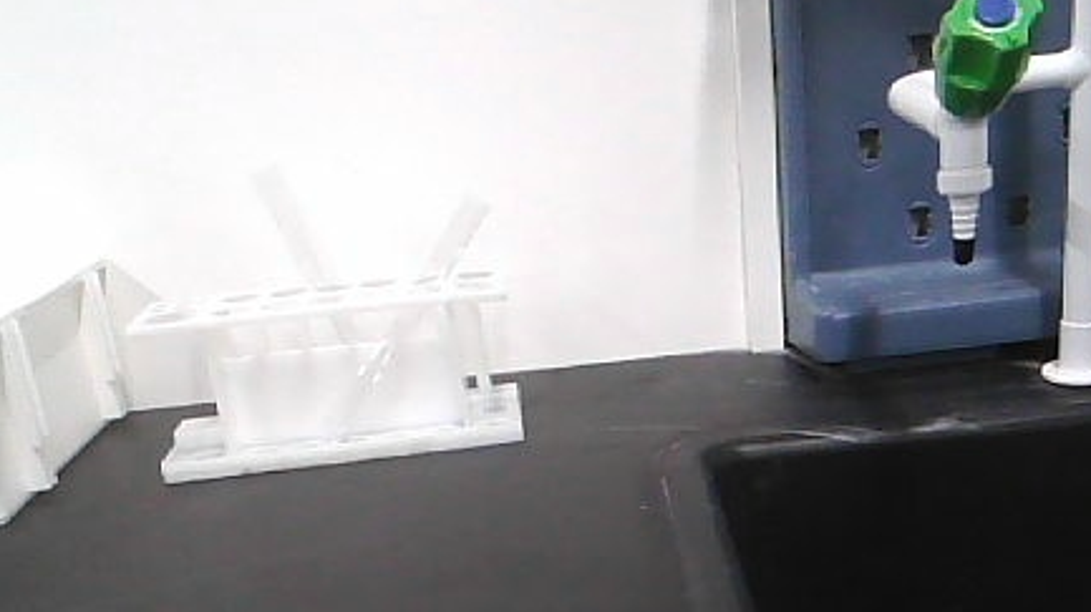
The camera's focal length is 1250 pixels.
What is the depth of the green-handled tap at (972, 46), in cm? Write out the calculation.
Physical size ≈ 3.9 cm
Opposite edges: (937, 35), (1026, 63)
Size in pixels = sqrt((1026 - 937)^2 + (63 - 35)^2) = 93 px
Distance = focal length * physical size / size in pixels = 1250 * 3.9 / 93 = 52.4 cm
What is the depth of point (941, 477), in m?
0.738
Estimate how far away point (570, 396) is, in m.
0.849
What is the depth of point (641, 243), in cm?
89.1
